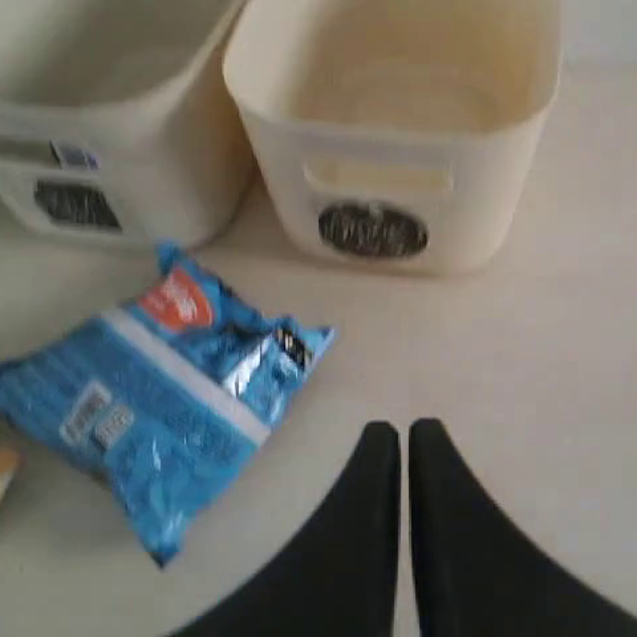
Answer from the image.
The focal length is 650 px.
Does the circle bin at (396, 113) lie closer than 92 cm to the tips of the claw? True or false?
true
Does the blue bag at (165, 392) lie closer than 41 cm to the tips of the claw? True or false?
true
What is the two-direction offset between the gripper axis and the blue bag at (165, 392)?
11.7 cm to the left, then 8.9 cm down
